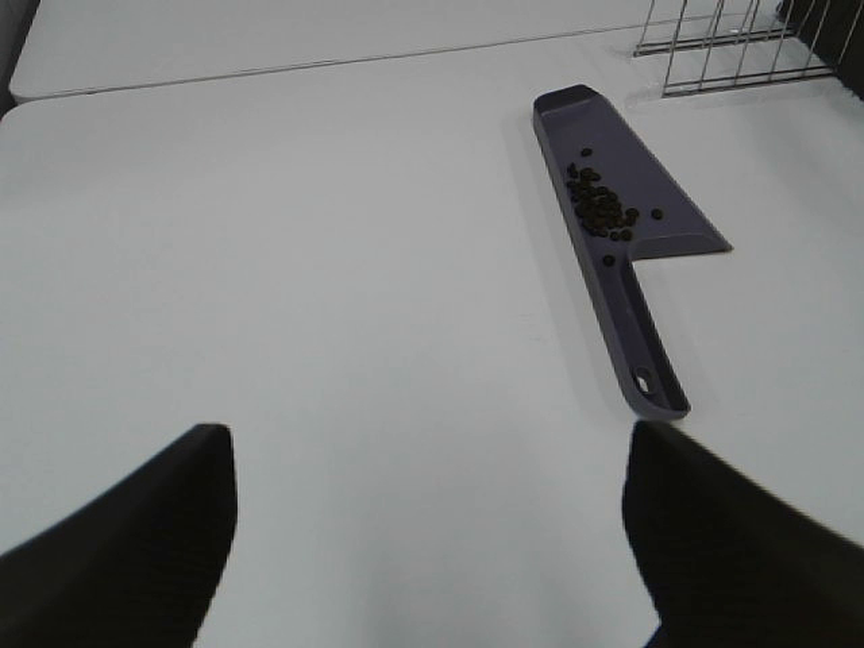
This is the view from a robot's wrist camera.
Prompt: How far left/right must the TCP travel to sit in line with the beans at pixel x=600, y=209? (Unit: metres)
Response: right 0.142 m

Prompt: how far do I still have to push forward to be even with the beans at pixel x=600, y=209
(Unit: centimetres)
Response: about 41.9 cm

